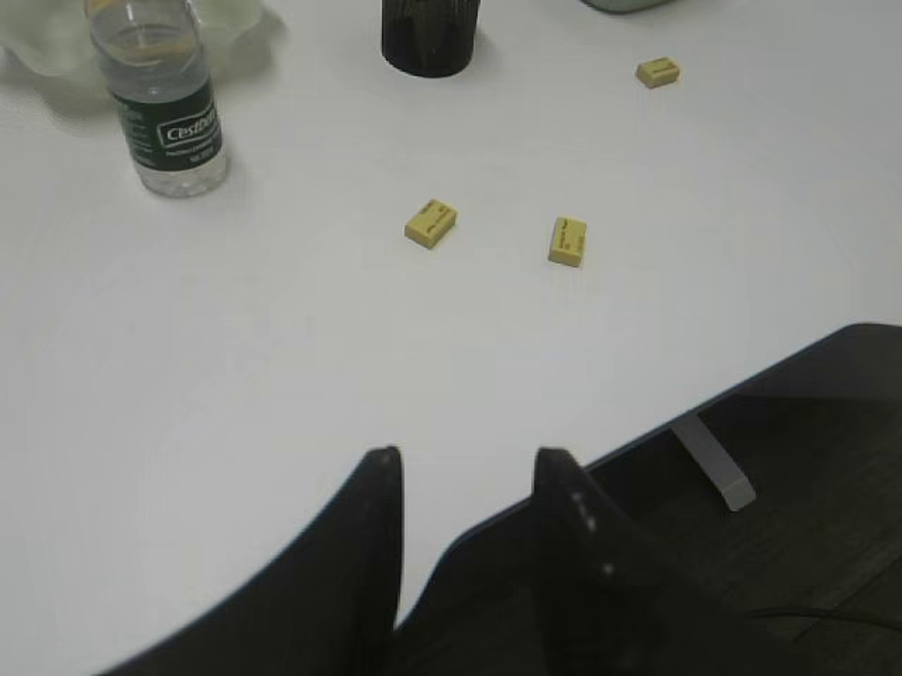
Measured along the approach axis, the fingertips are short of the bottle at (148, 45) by 30.4 cm.
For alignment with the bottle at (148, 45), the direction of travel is left.
